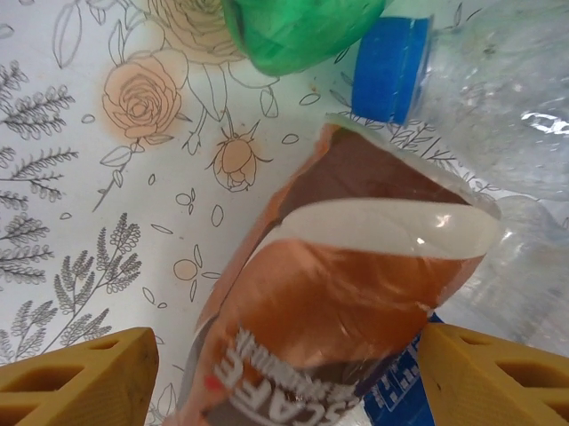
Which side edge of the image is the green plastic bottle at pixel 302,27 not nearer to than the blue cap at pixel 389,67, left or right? right
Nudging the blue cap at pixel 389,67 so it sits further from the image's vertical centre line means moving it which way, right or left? right
